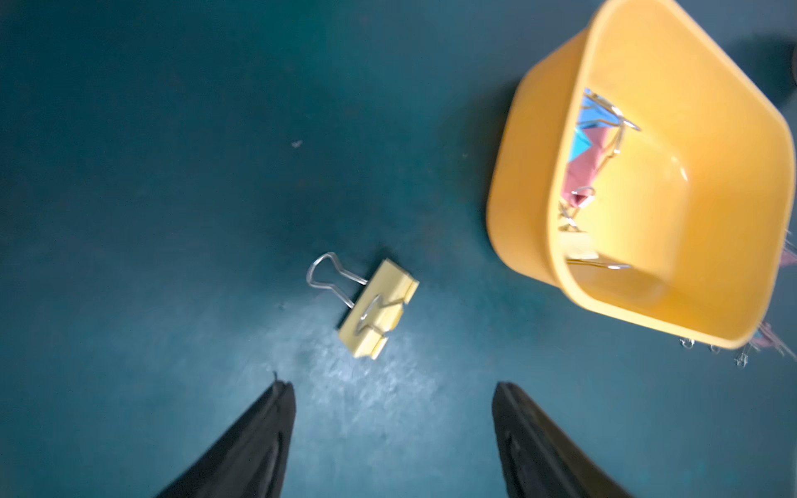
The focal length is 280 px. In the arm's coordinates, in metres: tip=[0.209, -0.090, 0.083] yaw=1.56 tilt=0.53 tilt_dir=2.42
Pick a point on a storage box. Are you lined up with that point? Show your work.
Storage box: at (539, 194)
Spot straight below the gripper: (351, 326)
Offset right in the image ≈ 0.083 m
Offset up in the image ≈ 0.068 m
Image right, in the arm's axes = (cos(yaw), sin(yaw)) = (cos(1.56), sin(1.56)) = (0.011, 1.000)
Image up, in the arm's axes = (-sin(yaw), cos(yaw)) = (-1.000, 0.011)
Move = offset right · image right + offset up · image up = 0.083 · (0.011, 1.000) + 0.068 · (-1.000, 0.011) = (-0.067, 0.084) m
Goal = tip + move = (0.209, -0.090) + (-0.067, 0.084) = (0.142, -0.006) m
Length of the move = √((-0.067)² + 0.084²) = 0.107 m
Lined up (within 0.02 m)? 0.107 ≥ 0.02, so no
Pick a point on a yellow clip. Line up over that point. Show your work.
Yellow clip: at (380, 308)
Spot straight below the gripper: (351, 326)
Offset right in the image ≈ 0.016 m
Offset up in the image ≈ 0.009 m
Image right, in the arm's axes = (cos(yaw), sin(yaw)) = (cos(1.56), sin(1.56)) = (0.011, 1.000)
Image up, in the arm's axes = (-sin(yaw), cos(yaw)) = (-1.000, 0.011)
Move = offset right · image right + offset up · image up = 0.016 · (0.011, 1.000) + 0.009 · (-1.000, 0.011) = (-0.009, 0.016) m
Goal = tip + move = (0.209, -0.090) + (-0.009, 0.016) = (0.200, -0.074) m
Length of the move = √((-0.009)² + 0.016²) = 0.018 m
Already lined up (within 0.02 m)? 0.018 < 0.02, so yes
